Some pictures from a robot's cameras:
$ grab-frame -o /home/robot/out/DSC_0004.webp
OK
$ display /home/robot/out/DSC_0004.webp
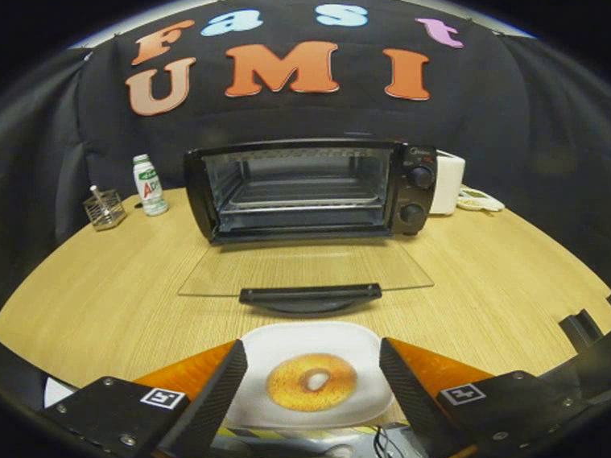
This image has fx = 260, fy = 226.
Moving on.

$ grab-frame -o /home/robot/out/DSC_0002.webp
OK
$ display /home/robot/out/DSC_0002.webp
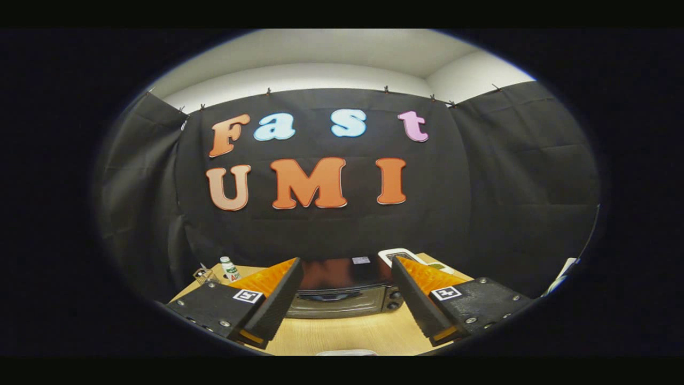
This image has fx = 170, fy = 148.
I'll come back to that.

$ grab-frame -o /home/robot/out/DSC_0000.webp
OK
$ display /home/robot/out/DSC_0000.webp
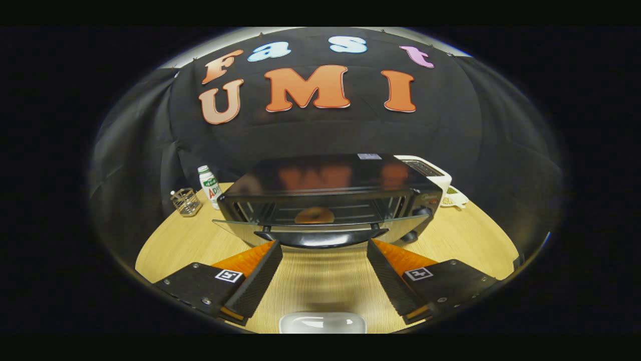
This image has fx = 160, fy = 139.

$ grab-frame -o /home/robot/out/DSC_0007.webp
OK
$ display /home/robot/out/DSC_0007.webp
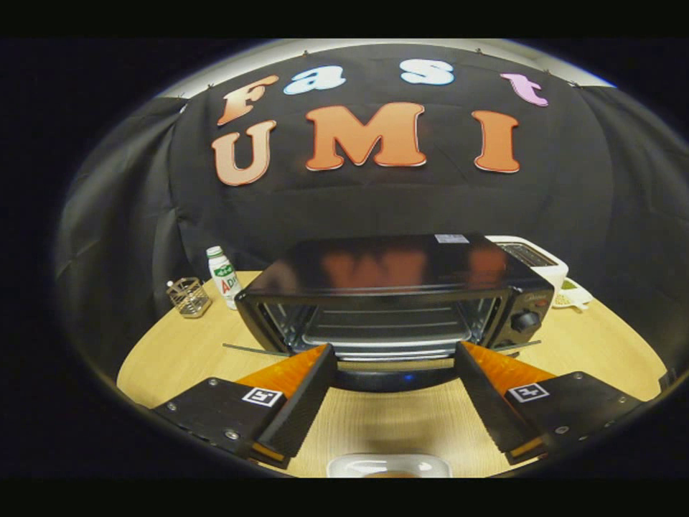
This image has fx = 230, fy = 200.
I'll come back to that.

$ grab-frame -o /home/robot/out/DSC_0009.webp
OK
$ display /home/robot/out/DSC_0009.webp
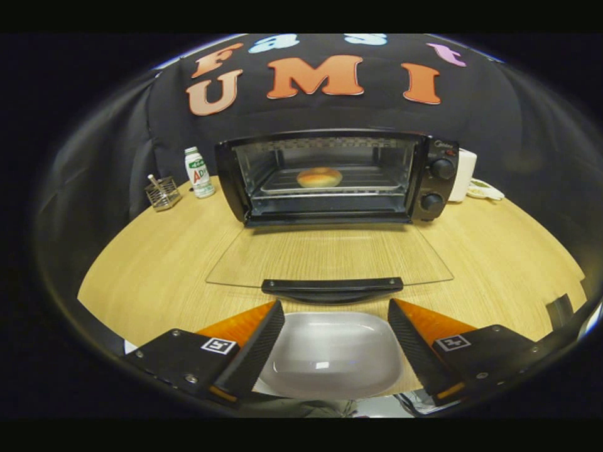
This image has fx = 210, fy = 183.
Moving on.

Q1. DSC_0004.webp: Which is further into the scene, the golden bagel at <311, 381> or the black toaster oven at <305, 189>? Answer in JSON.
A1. {"value": "black toaster oven"}

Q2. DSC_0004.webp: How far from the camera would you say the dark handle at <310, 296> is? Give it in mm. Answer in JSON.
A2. {"value_mm": 251}

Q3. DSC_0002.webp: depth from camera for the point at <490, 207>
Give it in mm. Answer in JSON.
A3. {"value_mm": 815}

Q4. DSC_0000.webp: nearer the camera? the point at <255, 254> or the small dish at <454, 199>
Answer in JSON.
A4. {"value": "point at <255, 254>"}

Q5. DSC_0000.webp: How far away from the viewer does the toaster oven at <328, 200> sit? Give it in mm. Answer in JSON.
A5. {"value_mm": 218}

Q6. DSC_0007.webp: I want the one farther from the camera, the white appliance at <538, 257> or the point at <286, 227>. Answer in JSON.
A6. {"value": "point at <286, 227>"}

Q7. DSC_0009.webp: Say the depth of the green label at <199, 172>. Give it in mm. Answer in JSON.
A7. {"value_mm": 530}

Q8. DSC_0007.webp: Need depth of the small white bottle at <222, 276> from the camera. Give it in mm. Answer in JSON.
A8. {"value_mm": 512}

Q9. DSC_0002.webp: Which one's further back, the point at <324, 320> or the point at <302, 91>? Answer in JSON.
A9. {"value": "point at <302, 91>"}

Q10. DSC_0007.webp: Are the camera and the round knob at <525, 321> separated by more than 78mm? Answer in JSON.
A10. {"value": true}

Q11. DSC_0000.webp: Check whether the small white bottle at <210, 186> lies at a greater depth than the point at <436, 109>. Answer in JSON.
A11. {"value": false}

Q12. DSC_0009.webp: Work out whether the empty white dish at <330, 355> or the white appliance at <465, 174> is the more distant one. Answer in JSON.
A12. {"value": "white appliance"}

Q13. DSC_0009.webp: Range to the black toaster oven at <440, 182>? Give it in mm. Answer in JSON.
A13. {"value_mm": 249}

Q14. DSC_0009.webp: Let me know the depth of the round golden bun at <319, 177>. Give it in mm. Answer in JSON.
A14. {"value_mm": 325}

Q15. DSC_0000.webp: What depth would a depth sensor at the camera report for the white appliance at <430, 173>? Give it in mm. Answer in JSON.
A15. {"value_mm": 376}

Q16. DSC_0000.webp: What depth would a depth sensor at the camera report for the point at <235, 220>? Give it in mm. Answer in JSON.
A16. {"value_mm": 247}

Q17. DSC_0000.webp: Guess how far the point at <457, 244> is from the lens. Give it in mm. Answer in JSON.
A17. {"value_mm": 288}

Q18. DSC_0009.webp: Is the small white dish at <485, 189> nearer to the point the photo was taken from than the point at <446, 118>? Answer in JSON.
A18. {"value": true}

